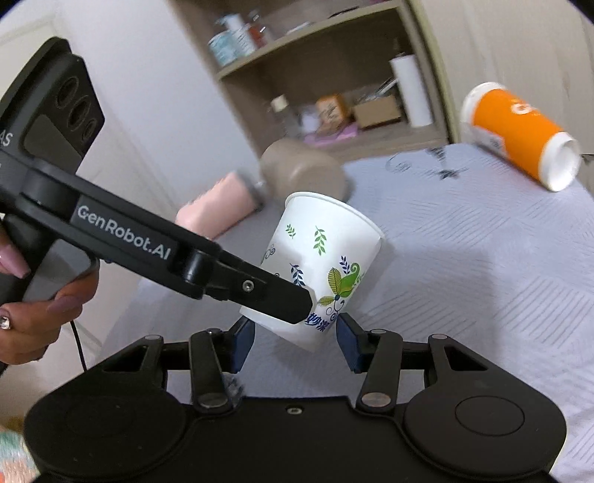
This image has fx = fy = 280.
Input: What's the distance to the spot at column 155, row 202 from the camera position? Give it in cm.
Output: around 133 centimeters
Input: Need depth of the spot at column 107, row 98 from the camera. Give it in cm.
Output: around 102 centimeters
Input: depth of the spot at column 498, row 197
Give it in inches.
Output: around 8 inches
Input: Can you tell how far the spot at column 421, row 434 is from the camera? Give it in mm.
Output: around 41 millimeters
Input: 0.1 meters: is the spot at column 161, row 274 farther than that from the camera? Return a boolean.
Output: false
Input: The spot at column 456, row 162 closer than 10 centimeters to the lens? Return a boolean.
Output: false
